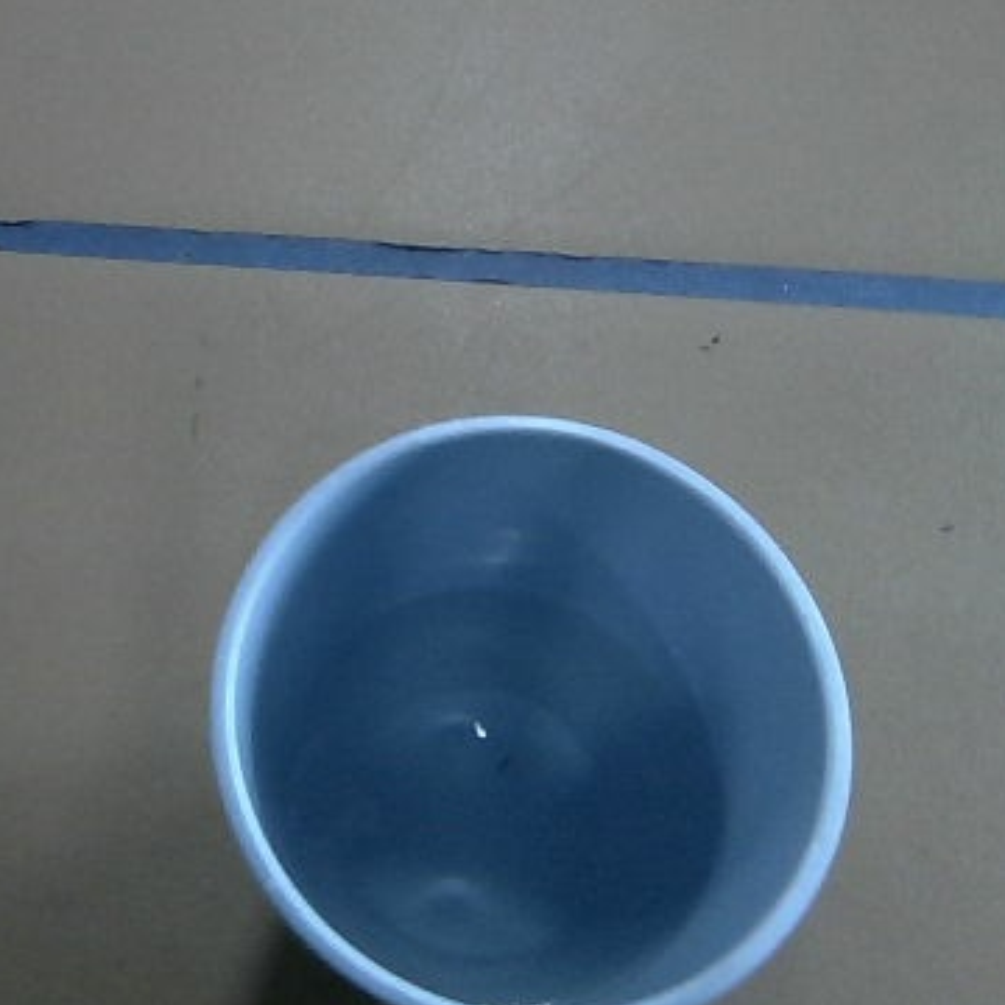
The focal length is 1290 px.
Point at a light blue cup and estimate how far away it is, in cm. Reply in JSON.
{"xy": [531, 710], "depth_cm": 24.6}
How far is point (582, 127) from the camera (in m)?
0.34
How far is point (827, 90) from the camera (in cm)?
33.9
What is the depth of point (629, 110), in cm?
33.8
